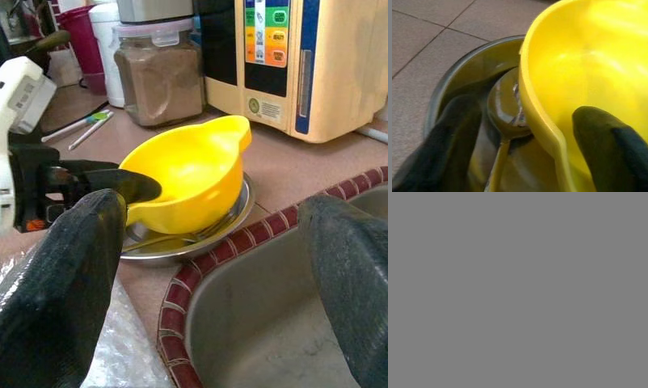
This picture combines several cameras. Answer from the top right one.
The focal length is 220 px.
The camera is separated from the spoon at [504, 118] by 13.5 cm.
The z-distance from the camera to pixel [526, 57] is 10.0 cm.
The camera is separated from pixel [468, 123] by 8.2 cm.
